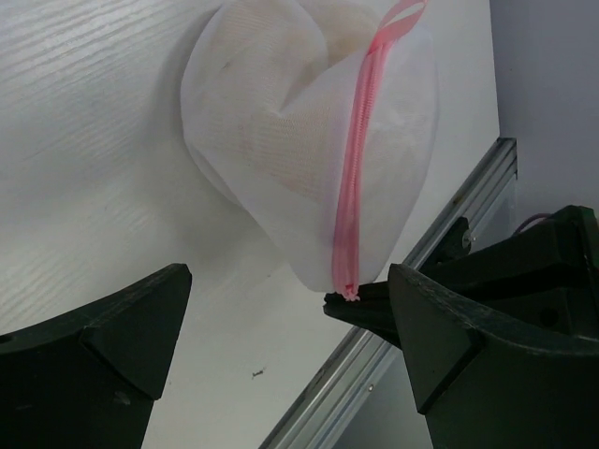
(1) I want to know how far pixel <445, 143> is from the camera.
Solution: The image puts pixel <445, 143> at a depth of 48.2 cm.
(2) Compared with pixel <285, 290>, is pixel <393, 359> farther from the camera?
Solution: Yes
(3) Is pixel <386, 315> more in the foreground than pixel <416, 374>?
Solution: No
(4) Can you see whether pixel <54, 184> or pixel <514, 343> is farther from the camera?
Solution: Of pixel <54, 184> and pixel <514, 343>, the camera is farther from pixel <54, 184>.
(5) Could you tell me how far apart pixel <54, 184> and pixel <445, 143> really are?
Solution: The actual distance between pixel <54, 184> and pixel <445, 143> is close to 44.1 cm.
(6) Compute the norm of the vector from pixel <416, 374> to pixel <393, 359>.
Solution: Pixel <416, 374> and pixel <393, 359> sit about 41.6 cm from each other.
